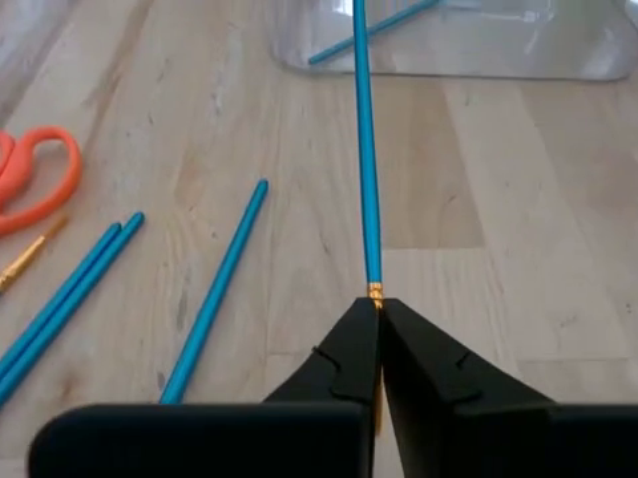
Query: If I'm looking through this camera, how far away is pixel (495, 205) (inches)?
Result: 8 inches
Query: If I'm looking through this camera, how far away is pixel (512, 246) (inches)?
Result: 7 inches
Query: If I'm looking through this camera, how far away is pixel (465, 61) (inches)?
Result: 11 inches
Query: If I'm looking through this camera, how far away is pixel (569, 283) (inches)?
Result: 7 inches
